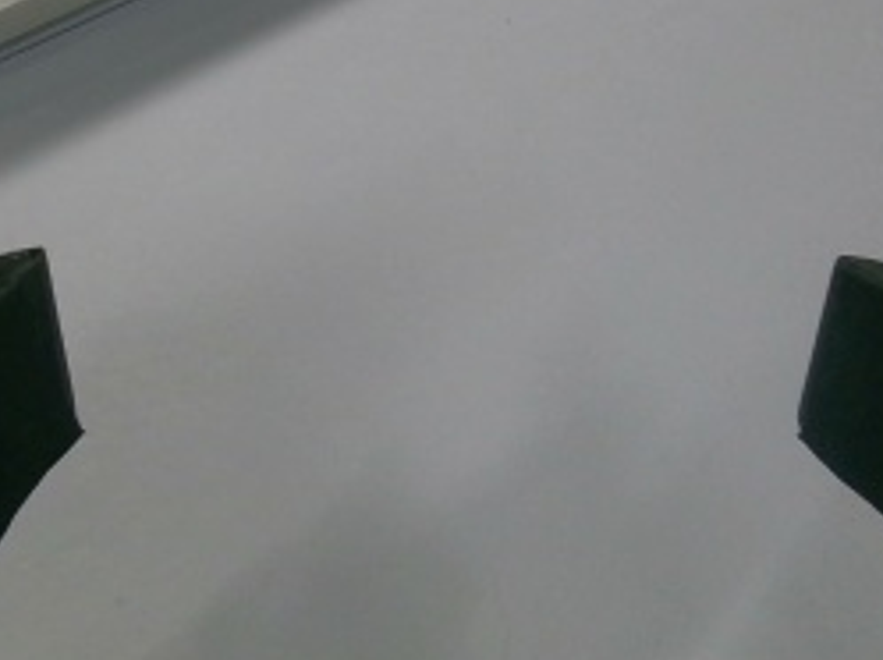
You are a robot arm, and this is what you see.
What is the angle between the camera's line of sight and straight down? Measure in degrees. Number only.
35
